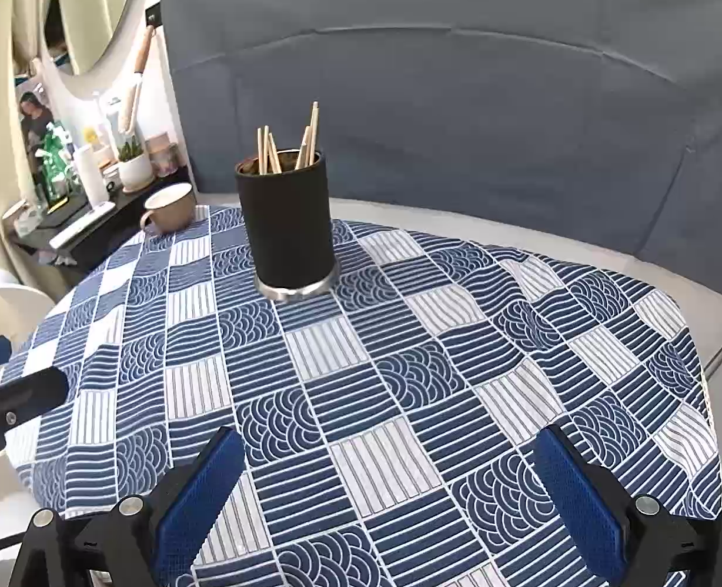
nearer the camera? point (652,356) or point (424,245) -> point (652,356)
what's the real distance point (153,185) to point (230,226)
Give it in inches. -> 10
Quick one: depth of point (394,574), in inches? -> 8
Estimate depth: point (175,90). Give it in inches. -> 25
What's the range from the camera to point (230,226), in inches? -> 24
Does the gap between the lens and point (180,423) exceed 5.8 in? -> Yes
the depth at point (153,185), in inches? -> 27
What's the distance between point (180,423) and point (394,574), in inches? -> 10
